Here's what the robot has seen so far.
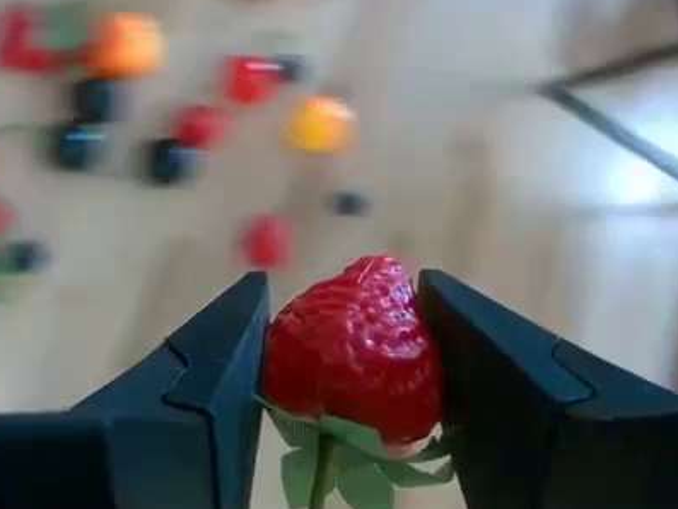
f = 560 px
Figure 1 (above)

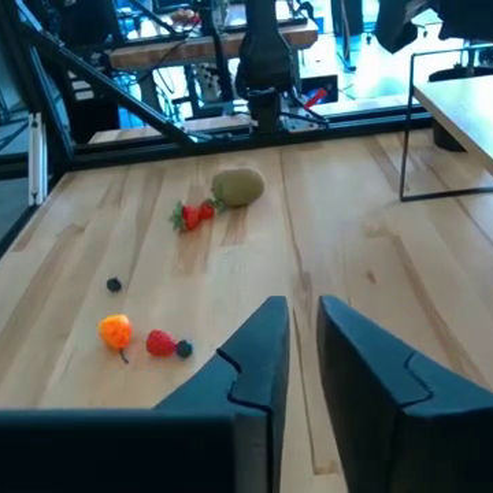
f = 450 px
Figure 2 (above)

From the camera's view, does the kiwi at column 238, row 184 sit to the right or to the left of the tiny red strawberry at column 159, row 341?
right
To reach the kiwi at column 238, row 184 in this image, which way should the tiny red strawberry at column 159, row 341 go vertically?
up
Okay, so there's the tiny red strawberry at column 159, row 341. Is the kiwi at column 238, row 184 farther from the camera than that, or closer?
farther
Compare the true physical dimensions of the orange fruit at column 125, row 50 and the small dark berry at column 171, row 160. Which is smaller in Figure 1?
the small dark berry
